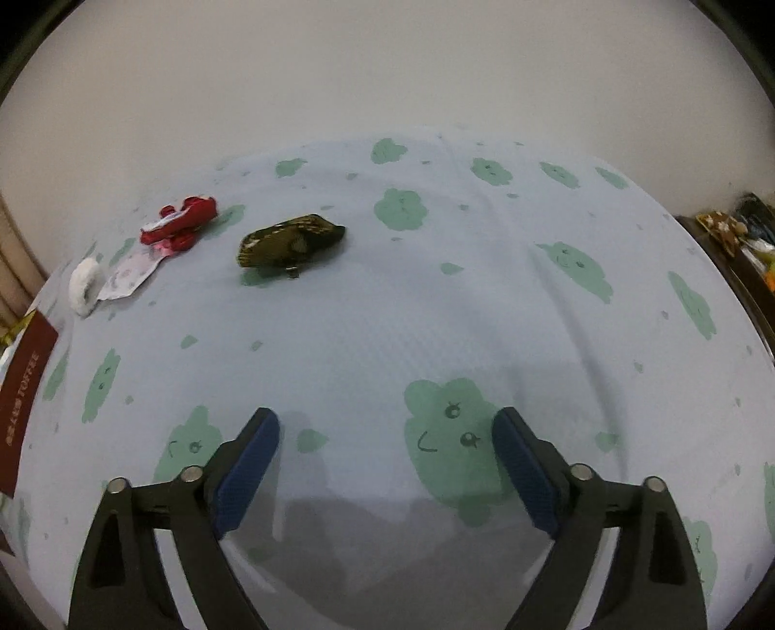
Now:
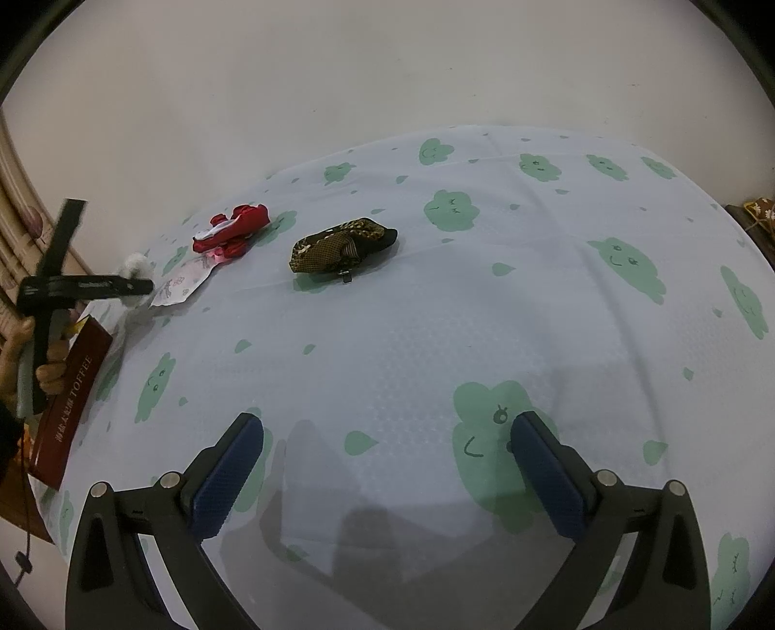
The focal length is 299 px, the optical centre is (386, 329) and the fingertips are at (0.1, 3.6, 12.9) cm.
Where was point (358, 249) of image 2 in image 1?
[307, 245]
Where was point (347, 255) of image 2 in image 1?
[295, 251]
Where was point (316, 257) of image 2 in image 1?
[264, 252]
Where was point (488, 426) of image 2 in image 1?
[440, 421]
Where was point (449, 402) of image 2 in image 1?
[400, 398]
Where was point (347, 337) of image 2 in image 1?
[294, 333]
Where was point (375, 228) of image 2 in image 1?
[324, 225]
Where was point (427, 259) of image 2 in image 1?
[376, 257]
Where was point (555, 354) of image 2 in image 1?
[504, 351]
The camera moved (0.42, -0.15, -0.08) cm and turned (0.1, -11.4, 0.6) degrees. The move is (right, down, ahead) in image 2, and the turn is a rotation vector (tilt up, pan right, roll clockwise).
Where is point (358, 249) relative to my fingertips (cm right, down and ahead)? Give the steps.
Same point in image 1: (307, 245)
Lens distortion: too large to triangulate
Estimated depth ≈ 18.6 cm
Right of the camera = (x - centre x) · depth / focal length = (358 - 386) · 18.6 / 299 = -1.7 cm
Down from the camera = (y - centre y) · depth / focal length = (249 - 329) · 18.6 / 299 = -5.0 cm
Offset = (right, down, depth) - fingertips = (-1.7, -5.0, 18.6) - (0.1, 3.6, 12.9) = (-1.8, -8.6, 5.7) cm
Between the fingers? no
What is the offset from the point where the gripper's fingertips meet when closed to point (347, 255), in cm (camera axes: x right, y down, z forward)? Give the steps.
Same point in image 1: (295, 251)
Lens distortion: too large to triangulate
Estimated depth ≈ 18.6 cm
Right of the camera = (x - centre x) · depth / focal length = (347 - 386) · 18.6 / 299 = -2.4 cm
Down from the camera = (y - centre y) · depth / focal length = (255 - 329) · 18.6 / 299 = -4.6 cm
Offset = (right, down, depth) - fingertips = (-2.4, -4.6, 18.6) - (0.1, 3.6, 12.9) = (-2.5, -8.2, 5.7) cm
Between the fingers? no
